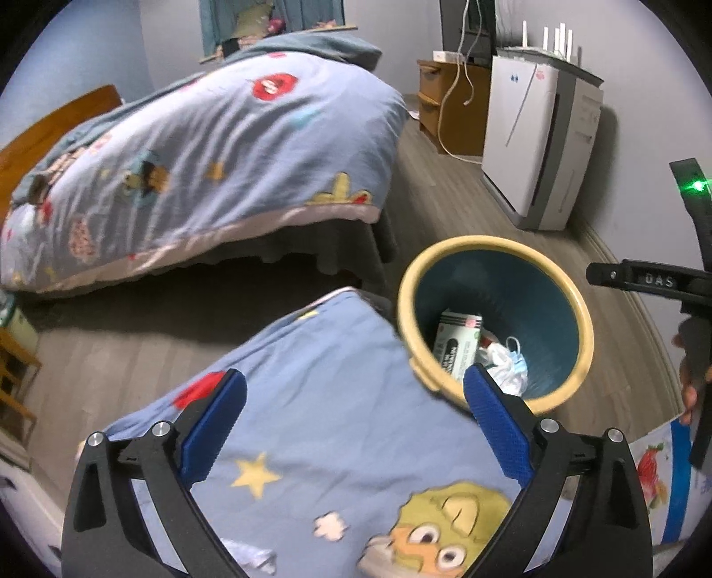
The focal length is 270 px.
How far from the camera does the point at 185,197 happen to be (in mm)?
408

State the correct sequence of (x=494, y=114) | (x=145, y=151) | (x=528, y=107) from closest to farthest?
1. (x=145, y=151)
2. (x=528, y=107)
3. (x=494, y=114)

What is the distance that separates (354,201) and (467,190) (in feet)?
2.776

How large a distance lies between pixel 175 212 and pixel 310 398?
0.425 meters

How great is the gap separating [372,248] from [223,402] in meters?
0.460

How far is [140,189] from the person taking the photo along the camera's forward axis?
1.321ft

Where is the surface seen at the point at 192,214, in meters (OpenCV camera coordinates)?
(-0.297, -0.145, 0.420)

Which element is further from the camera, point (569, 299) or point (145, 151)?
point (145, 151)

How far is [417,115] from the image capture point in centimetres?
173.6

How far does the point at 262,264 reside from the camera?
0.747 metres

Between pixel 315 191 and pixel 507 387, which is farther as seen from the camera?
pixel 507 387

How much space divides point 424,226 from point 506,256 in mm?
490

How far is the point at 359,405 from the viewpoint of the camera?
26.0 cm

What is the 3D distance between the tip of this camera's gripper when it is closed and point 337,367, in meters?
0.164

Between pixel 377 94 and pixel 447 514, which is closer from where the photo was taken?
pixel 447 514

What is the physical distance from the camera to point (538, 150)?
0.587 meters

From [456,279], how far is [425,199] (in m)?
0.627

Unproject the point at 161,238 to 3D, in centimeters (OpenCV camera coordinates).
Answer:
(-39.7, -11.4, 44.7)

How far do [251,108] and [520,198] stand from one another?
2.687 feet

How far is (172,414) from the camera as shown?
0.243m

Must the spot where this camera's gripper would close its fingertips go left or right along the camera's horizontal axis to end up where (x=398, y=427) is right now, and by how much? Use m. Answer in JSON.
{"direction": "right", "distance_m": 0.041}

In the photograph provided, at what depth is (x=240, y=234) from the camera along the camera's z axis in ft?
1.308

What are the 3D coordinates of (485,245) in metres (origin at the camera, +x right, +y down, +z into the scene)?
(0.189, -0.071, 0.364)

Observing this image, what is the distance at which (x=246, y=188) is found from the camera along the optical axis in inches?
14.55

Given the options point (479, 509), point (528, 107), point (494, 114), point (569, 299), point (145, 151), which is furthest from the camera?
point (494, 114)

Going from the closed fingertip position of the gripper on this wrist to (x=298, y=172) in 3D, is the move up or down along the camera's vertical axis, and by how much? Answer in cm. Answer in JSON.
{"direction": "up", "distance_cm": 18.9}

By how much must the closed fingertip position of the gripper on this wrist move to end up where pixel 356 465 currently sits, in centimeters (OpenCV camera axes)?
(0.1, 12.6, 9.0)
